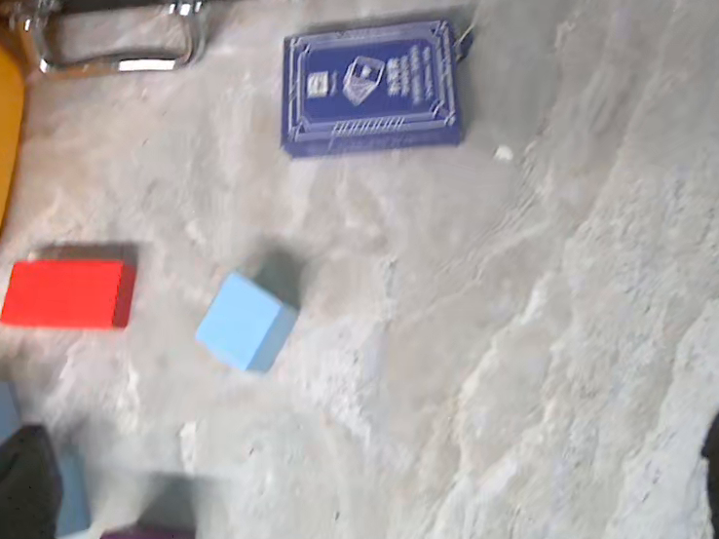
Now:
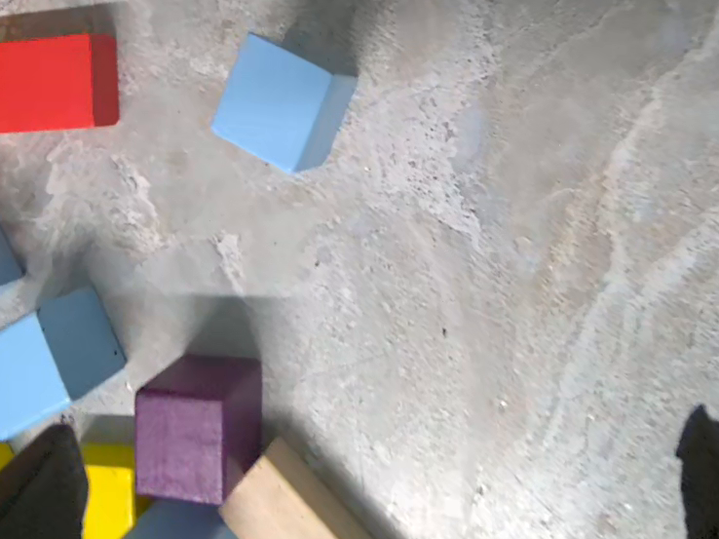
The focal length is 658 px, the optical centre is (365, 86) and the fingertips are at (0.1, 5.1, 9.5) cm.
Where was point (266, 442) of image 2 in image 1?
out of view
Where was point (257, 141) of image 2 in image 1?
[224, 345]
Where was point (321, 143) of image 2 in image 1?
[268, 354]
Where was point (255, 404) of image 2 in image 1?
out of view
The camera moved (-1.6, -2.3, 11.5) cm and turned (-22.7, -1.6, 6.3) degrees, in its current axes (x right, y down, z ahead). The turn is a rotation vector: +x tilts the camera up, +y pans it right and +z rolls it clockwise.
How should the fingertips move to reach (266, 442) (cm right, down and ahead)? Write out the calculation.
Match in image 1: out of view, so can't triangulate
Depth ≈ 21.8 cm
Right of the camera ≈ -3.3 cm
Down from the camera ≈ 11.0 cm
From the fingertips = (right, down, depth) − fingertips = (-3.3, 11.0, 21.8) − (0.1, 5.1, 9.5) = (-3.4, 5.9, 12.3) cm
Between the fingers? no
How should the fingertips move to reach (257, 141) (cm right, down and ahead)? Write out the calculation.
Match in image 1: (224, 345)
Lens distortion: small, but non-square pixels can throw off triangulation
Depth ≈ 19.1 cm
Right of the camera = (x − centre x) × depth / focal length = (257 − 365) × 19.1 / 658 = -3.1 cm
Down from the camera = (y − centre y) × depth / focal length = (141 − 86) × 19.1 / 658 = 1.6 cm
From the fingertips = (right, down, depth) − fingertips = (-3.1, 1.6, 19.1) − (0.1, 5.1, 9.5) = (-3.2, -3.5, 9.6) cm
Between the fingers? no
